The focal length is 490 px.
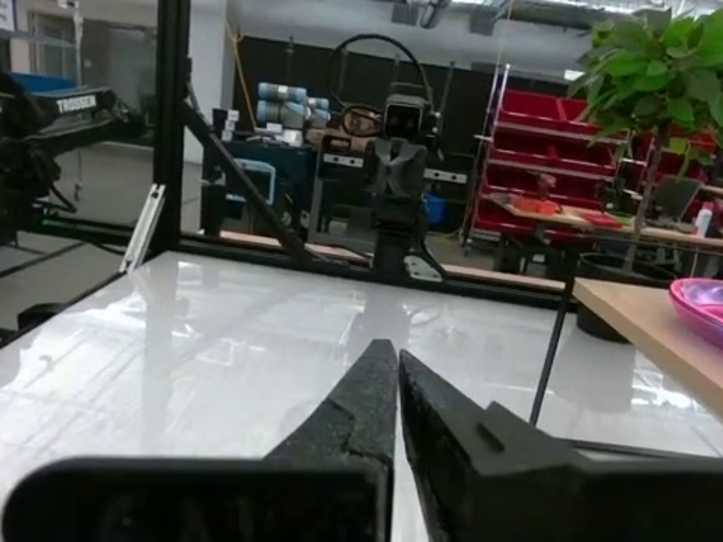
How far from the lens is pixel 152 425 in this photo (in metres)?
0.358

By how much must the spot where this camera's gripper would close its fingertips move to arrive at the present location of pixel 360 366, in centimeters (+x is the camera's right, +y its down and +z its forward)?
(-0.6, -0.1, -1.9)

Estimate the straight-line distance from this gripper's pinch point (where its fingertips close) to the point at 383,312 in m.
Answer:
0.547

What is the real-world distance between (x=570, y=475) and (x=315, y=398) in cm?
40.9

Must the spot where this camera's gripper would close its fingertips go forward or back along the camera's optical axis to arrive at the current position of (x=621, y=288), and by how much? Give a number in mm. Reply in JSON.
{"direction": "forward", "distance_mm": 264}

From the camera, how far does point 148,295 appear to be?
586mm

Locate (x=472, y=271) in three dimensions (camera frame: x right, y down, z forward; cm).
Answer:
(19.1, 0.1, 86.0)

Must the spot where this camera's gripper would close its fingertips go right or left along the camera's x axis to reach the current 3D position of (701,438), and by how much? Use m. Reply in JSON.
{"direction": "right", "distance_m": 0.313}

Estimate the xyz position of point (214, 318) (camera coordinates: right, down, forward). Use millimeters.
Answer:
(-169, 54, 554)

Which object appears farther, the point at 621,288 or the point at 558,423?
the point at 558,423

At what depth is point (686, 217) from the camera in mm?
2964

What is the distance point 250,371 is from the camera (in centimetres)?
45.7

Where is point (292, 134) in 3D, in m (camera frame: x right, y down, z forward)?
(-0.367, -0.724, 2.587)

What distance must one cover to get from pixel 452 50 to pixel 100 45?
2.325 m

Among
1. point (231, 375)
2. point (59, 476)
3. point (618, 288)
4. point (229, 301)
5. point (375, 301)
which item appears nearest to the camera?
point (59, 476)

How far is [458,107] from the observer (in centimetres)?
357.8

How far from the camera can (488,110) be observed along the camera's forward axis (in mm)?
3560

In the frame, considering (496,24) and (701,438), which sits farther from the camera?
(496,24)

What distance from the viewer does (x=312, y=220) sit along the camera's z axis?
2700 millimetres

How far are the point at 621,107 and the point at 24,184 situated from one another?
855 millimetres

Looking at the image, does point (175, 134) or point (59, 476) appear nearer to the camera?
point (59, 476)

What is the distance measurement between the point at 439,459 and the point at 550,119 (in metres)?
3.808

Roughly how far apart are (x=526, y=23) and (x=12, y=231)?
3624 mm

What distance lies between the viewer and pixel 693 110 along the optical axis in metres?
0.551

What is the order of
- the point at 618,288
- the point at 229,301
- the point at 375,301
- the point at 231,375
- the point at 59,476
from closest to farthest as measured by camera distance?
the point at 59,476 < the point at 618,288 < the point at 231,375 < the point at 229,301 < the point at 375,301

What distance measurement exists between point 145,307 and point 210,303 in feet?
0.249

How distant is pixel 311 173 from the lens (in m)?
2.612
